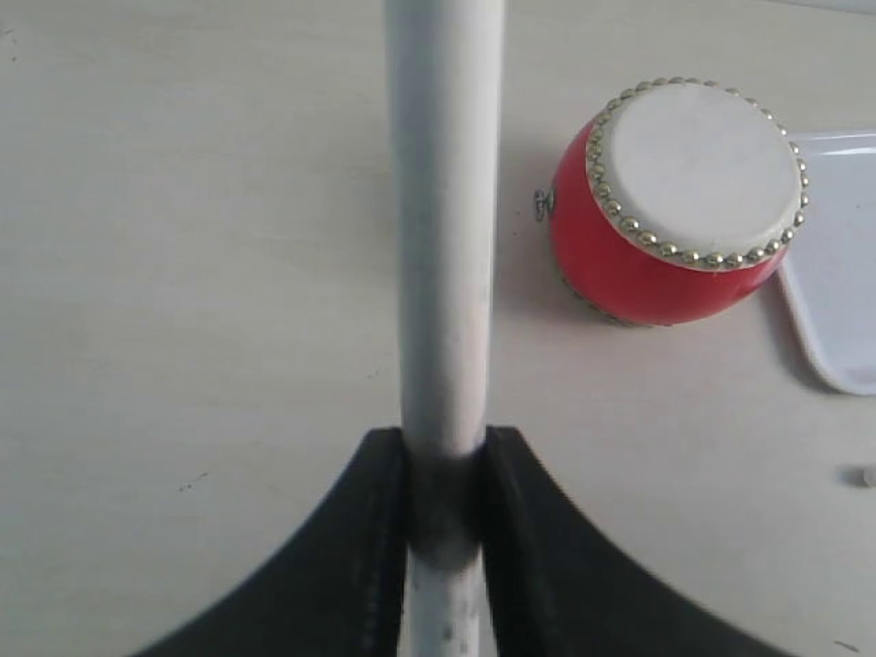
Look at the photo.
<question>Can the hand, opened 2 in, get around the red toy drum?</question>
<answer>no</answer>
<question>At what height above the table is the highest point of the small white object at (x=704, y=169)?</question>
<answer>4 in</answer>
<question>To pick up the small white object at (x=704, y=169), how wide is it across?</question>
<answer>4 in</answer>
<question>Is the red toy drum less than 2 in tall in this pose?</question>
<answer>no</answer>
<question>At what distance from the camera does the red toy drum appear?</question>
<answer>14 in</answer>
